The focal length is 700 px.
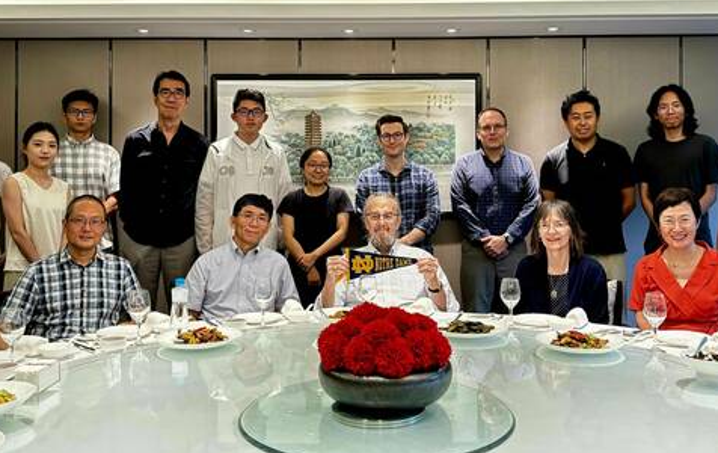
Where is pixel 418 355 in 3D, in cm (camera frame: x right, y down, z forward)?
(14, 30, 162)

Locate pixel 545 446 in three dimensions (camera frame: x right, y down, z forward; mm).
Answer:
(399, 469, 1510)

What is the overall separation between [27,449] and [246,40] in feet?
13.9

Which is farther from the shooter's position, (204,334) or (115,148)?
(115,148)

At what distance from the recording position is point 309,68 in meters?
5.34

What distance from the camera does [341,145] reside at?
5.37m

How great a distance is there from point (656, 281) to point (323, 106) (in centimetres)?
309

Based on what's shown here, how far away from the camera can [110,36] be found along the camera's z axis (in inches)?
207

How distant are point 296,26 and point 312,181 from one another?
1141 millimetres

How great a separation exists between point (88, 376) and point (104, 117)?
3.69m

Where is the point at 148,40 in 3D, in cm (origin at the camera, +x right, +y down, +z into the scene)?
(-158, -140, 530)

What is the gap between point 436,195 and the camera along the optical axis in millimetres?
4743

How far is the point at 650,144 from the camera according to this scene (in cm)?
479

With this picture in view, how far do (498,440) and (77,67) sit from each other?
480 cm

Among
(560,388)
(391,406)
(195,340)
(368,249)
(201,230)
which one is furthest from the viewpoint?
(201,230)

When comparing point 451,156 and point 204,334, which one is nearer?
point 204,334

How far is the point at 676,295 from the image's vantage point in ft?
9.30

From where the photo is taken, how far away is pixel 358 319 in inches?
66.8

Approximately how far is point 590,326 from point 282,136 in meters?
3.24

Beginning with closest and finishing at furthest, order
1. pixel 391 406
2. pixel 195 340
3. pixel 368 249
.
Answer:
pixel 391 406, pixel 195 340, pixel 368 249

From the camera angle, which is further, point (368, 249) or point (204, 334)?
point (368, 249)

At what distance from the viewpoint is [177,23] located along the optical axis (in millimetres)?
4806

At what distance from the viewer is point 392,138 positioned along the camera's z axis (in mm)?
4655
